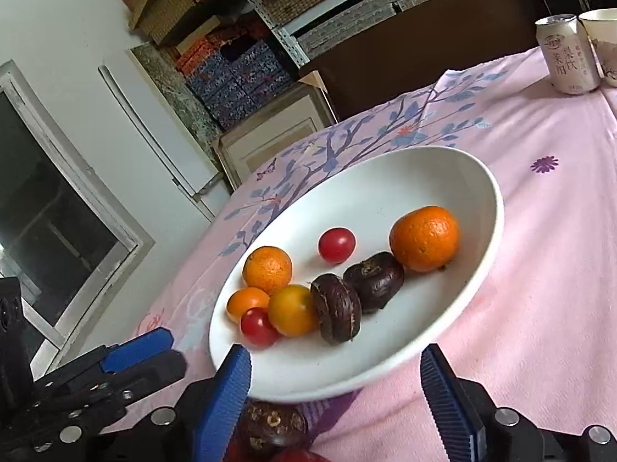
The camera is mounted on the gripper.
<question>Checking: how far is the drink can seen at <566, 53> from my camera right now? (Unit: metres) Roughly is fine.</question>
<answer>0.25</answer>
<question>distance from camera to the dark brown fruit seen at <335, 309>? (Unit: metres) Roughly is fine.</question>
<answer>0.19</answer>
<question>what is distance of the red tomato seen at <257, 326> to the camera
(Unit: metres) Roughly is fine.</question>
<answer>0.24</answer>
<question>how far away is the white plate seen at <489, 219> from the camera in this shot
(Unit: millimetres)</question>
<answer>187</answer>
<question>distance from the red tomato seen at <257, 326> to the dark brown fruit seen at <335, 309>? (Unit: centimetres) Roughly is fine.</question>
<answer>8</answer>
